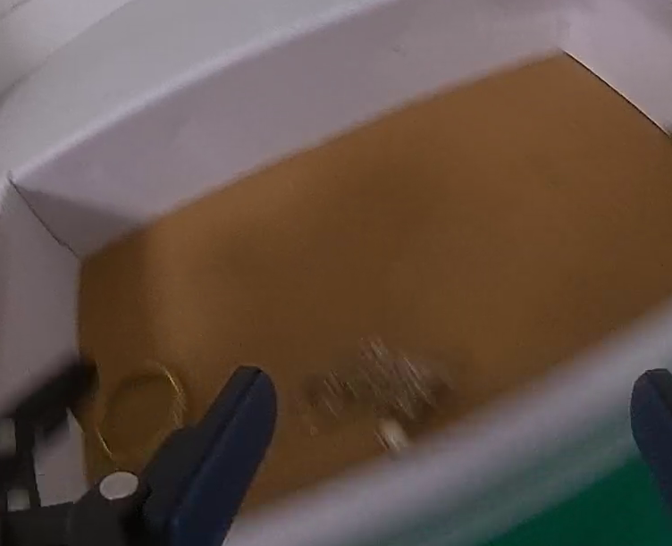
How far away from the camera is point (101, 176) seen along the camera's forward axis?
0.358 m

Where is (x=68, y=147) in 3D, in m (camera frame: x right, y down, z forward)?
(-0.186, -0.079, 0.335)

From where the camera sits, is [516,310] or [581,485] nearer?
[581,485]

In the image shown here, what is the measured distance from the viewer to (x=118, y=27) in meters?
0.814

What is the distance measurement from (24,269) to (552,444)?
13.69 inches

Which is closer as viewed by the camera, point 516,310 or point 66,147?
point 516,310

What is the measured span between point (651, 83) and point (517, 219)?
13.9 centimetres

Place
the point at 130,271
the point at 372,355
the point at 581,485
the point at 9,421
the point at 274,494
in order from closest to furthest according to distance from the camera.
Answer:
the point at 9,421 → the point at 581,485 → the point at 274,494 → the point at 372,355 → the point at 130,271

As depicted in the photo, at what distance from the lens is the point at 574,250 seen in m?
0.286

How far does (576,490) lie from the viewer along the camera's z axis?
21.4cm

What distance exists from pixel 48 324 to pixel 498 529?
30.9 centimetres

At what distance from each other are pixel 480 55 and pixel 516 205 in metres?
0.144

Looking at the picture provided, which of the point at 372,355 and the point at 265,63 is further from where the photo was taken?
the point at 265,63

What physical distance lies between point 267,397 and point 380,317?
7.53 inches

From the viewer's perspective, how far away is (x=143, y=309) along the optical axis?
356 mm

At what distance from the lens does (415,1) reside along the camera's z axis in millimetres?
340

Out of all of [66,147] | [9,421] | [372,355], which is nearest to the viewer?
[9,421]

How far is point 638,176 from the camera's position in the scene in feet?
0.994

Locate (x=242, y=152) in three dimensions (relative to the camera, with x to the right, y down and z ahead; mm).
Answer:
(-69, -85, 388)

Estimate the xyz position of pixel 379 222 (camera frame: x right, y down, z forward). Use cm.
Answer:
(2.7, -3.1, 34.1)

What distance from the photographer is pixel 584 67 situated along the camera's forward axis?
38.2 centimetres

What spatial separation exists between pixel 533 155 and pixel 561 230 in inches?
2.65

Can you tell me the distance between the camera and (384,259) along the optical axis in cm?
32.3
